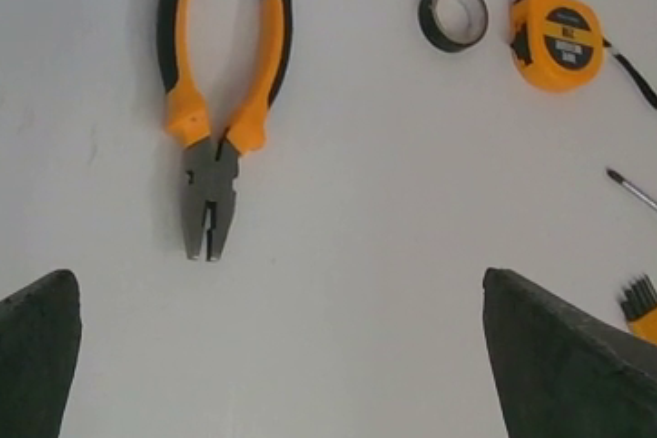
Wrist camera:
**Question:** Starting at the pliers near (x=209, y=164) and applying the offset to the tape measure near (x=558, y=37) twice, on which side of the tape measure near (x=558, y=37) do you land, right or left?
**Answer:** right

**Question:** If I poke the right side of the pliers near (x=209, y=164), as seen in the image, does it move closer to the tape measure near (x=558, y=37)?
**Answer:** no

